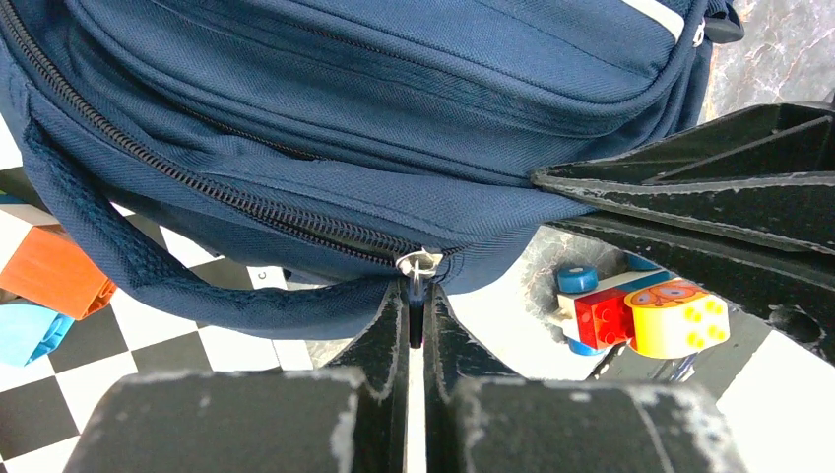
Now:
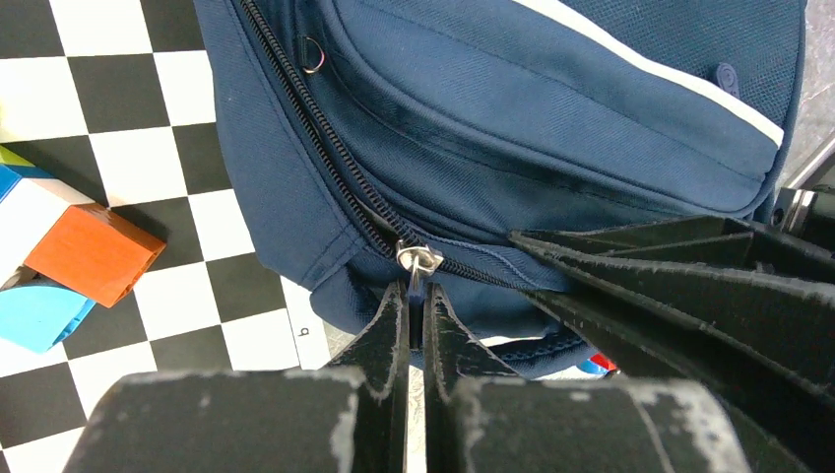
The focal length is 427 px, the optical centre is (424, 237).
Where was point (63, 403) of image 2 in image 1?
[54, 415]
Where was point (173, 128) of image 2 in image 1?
hidden
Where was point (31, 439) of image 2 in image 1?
[26, 451]
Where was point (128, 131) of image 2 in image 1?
hidden
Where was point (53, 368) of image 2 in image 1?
[41, 382]
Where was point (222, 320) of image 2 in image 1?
[198, 326]
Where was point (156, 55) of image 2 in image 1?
hidden
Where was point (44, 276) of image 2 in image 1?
[17, 295]
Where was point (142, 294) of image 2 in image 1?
[119, 306]
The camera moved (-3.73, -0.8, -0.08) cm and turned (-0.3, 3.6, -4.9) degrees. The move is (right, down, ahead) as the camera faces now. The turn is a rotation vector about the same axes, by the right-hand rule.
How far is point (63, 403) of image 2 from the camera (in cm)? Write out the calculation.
Same point in image 1: (54, 415)
Lens distortion: small
With the camera's turn undone = (54, 415) rotated by (0.3, -3.6, 4.9) degrees = (-10, 388)
Parallax in x = -10 - 63 = -73 px
Pixels from centre = -10 - 424 = -434 px
Depth = (focal length * move right - pixels from centre * move ahead) / parallax = (427 * (-3.73) - (-434) * (-0.08)) / (-73) = (-1592.71 - 34.72) / (-73) = -1627.43 / (-73) = 22.3 cm
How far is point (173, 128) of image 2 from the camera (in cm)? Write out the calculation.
Same point in image 1: hidden, so can't triangulate
Depth ≈ 22.3 cm
